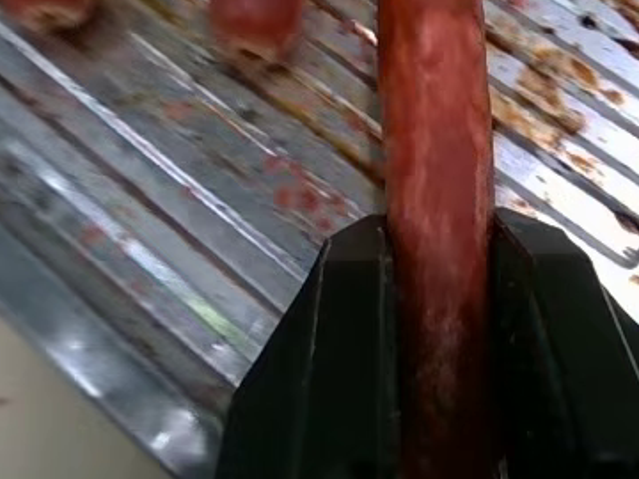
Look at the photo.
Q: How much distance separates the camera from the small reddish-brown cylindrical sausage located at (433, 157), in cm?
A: 8.9 cm
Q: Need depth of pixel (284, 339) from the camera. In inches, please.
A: 2.8 in
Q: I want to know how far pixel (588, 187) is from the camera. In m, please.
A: 0.114 m
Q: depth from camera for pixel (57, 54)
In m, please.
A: 0.128 m
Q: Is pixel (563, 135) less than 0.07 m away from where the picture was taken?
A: no
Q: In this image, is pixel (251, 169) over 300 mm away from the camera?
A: no
